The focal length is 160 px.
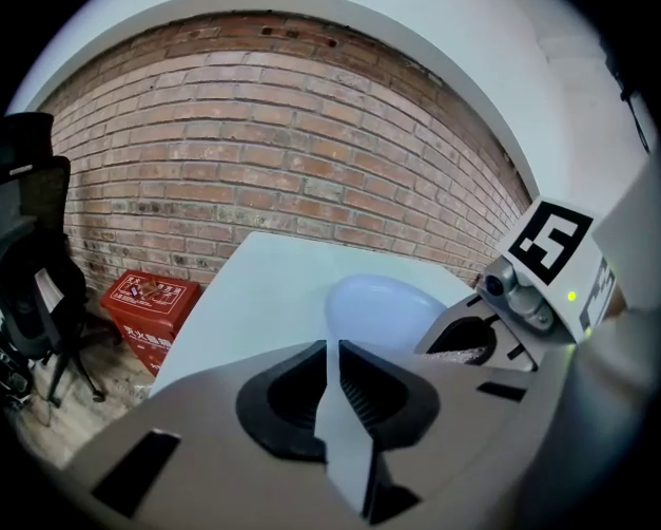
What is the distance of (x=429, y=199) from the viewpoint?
0.52 m

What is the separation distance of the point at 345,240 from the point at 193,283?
1.841 ft

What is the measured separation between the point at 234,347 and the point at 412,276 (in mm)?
468

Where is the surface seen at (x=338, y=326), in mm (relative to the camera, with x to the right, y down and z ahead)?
(11, 79, 194)

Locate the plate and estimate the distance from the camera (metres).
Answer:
(382, 311), 0.249 metres

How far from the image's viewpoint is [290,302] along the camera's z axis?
227mm

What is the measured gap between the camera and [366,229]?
1.721 feet

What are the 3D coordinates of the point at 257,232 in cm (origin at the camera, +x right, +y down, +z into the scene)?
(-21.4, -9.5, 43.7)

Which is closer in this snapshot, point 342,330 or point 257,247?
point 342,330

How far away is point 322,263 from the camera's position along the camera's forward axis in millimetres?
369

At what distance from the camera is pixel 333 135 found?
1.205ft

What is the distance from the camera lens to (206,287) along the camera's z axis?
48.6cm

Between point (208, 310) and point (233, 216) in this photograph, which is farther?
point (233, 216)

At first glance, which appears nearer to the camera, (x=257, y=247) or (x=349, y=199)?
(x=257, y=247)

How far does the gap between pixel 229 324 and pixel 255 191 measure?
37.4 centimetres

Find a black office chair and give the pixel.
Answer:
[34, 282]

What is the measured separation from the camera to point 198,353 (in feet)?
0.38

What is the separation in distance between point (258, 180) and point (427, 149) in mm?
558

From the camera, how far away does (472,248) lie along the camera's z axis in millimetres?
704
